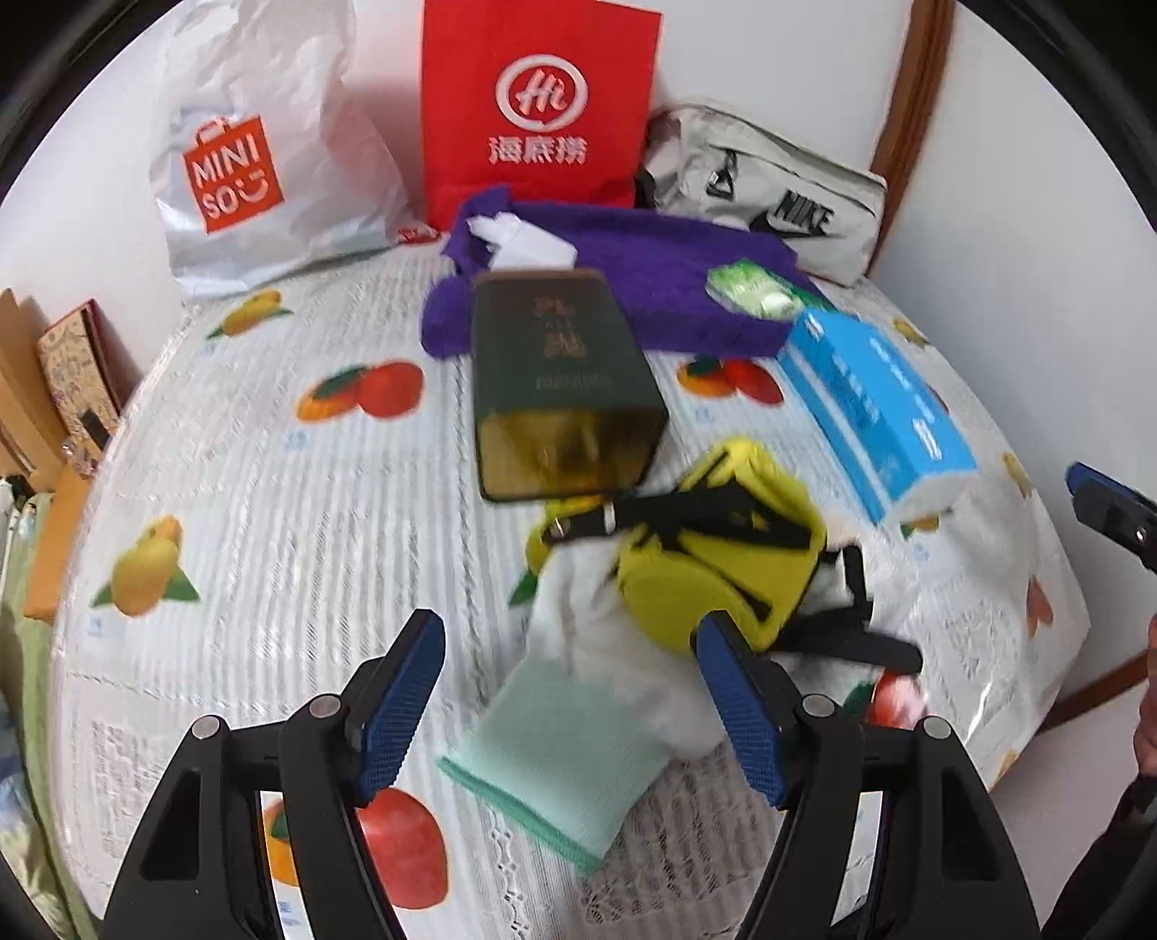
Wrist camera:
**Relative to the blue tissue pack, is steering to the right a move away from or toward it?**
toward

**If the blue tissue pack were slid sideways to the nearer side edge of the photo, which edge would it reach, left or right?**
right

